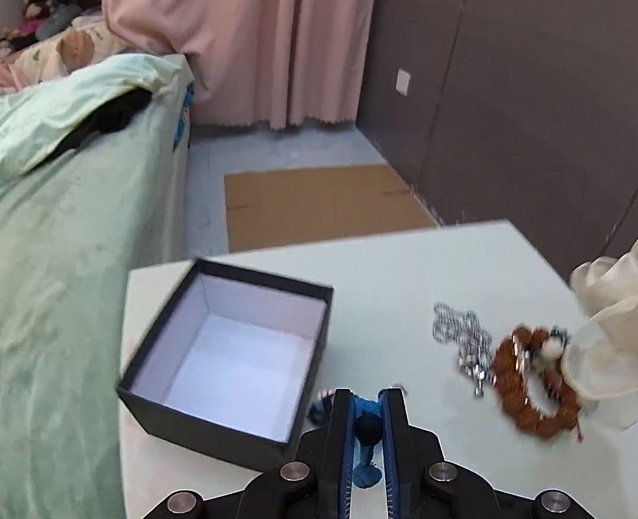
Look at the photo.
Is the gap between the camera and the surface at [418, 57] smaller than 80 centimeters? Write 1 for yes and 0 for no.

0

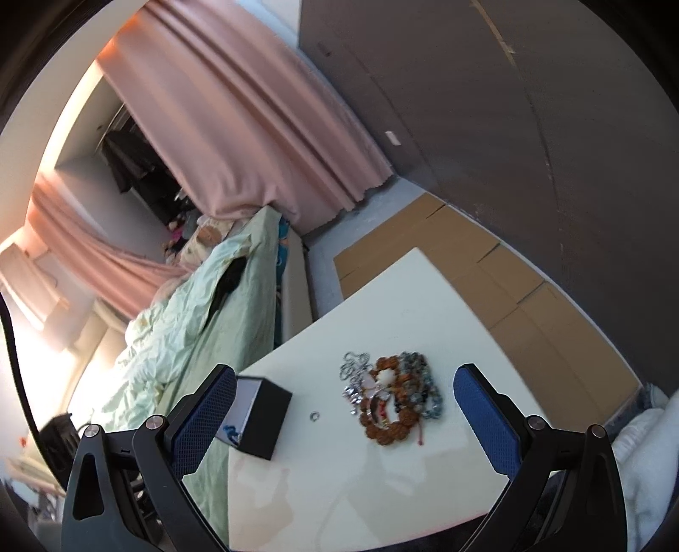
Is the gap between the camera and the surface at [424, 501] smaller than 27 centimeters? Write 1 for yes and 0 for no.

1

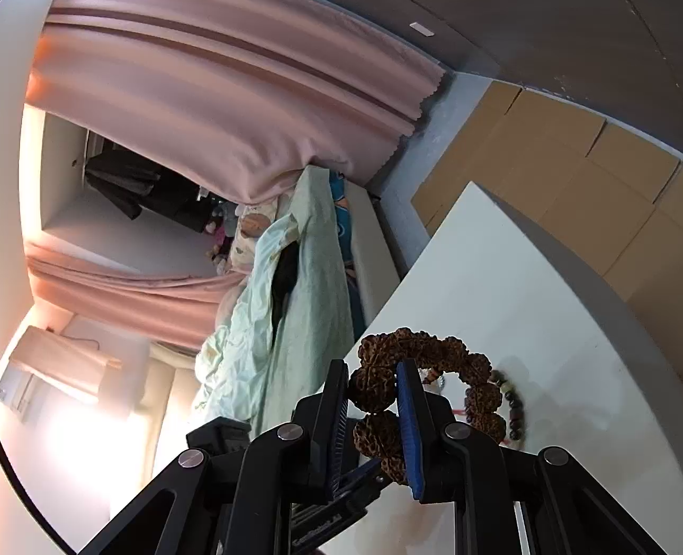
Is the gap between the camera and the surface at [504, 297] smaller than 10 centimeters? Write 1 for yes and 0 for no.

0

